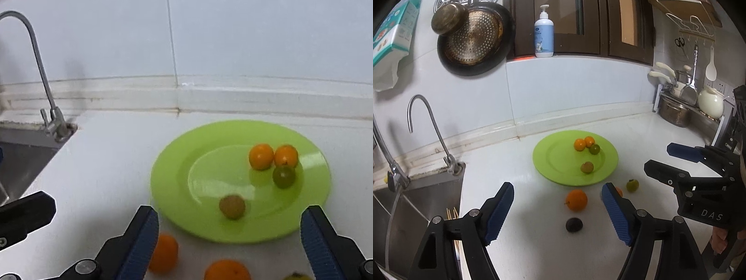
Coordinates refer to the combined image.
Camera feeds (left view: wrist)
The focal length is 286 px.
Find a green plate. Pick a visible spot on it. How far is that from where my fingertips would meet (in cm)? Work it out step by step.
Where the fingertips would meet: pixel (231, 211), depth ≈ 12.9 cm
Green plate: pixel (179, 181), depth ≈ 34.2 cm
Ahead = object depth - fingertip depth = 34.2 - 12.9 = 21.3 cm
Right of the fingertips ≈ -6.2 cm
Down from the fingertips ≈ 2.3 cm
Distance = sqrt(ahead^2 + right^2 + down^2) = sqrt(21.3^2 + (-6.2)^2 + 2.3^2) = 22.3 cm
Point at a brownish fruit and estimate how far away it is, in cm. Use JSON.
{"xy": [232, 207], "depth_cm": 28.8}
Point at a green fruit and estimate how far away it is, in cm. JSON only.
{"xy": [285, 176], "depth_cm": 32.5}
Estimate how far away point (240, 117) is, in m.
0.484
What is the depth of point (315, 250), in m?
0.093
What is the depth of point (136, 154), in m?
0.405
